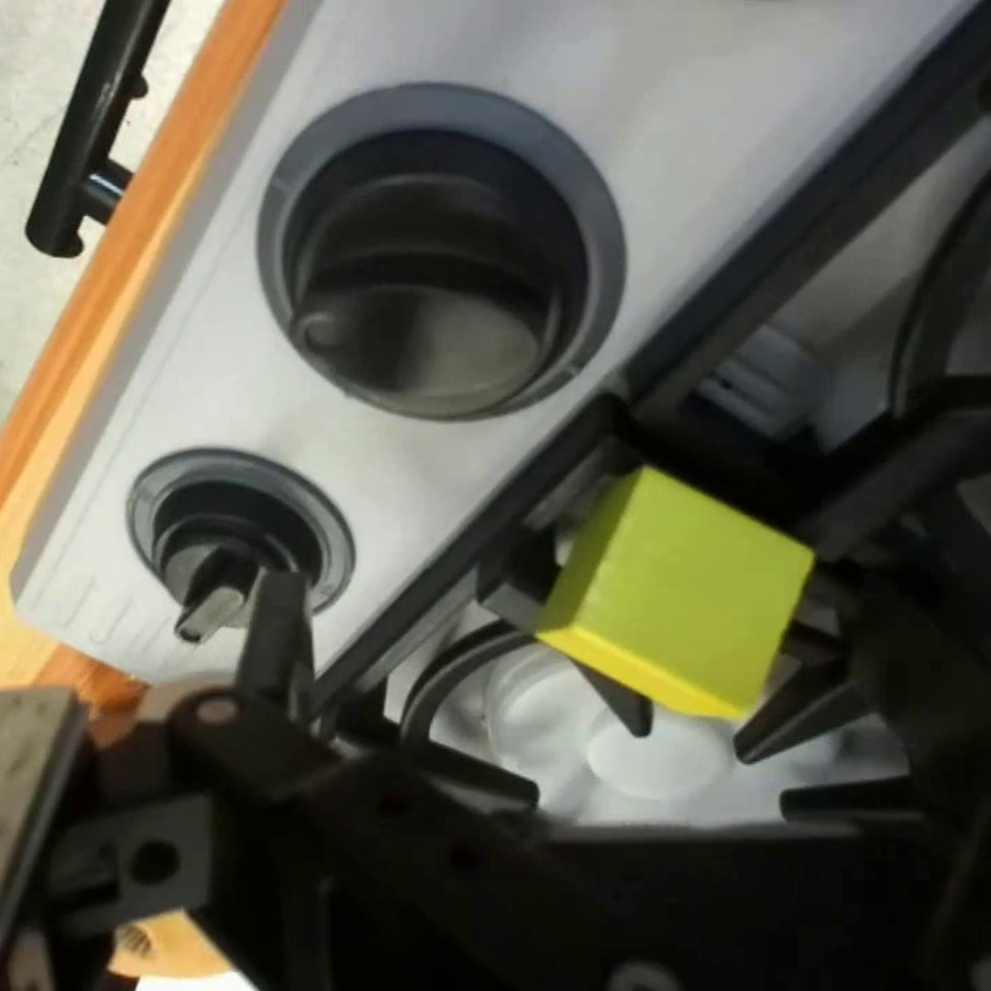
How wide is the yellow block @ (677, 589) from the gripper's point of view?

1.4in

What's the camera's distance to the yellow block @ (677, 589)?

6.0in

